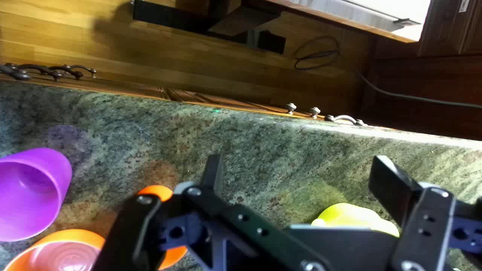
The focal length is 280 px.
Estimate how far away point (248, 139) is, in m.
0.393
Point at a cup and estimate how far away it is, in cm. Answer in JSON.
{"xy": [27, 208], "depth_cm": 30.3}
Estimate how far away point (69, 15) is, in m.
1.008
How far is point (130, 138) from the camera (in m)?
0.344
